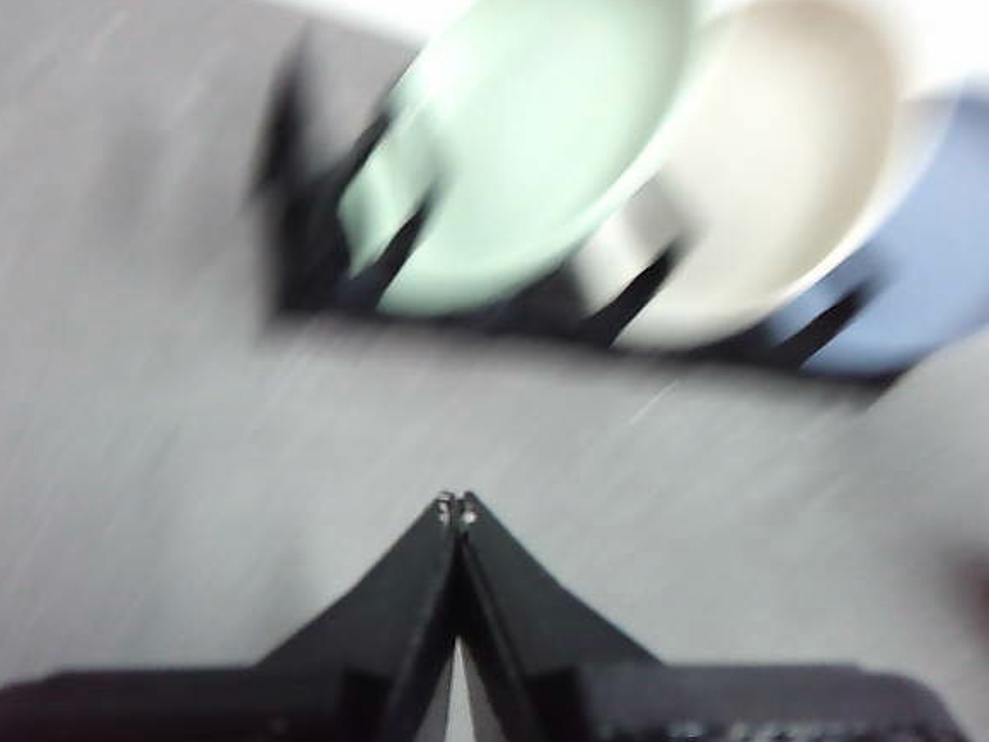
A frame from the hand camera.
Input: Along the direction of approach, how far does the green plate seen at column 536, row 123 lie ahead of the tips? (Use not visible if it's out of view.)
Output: around 277 millimetres
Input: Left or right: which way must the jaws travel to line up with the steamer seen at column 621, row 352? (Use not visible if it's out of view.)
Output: not visible
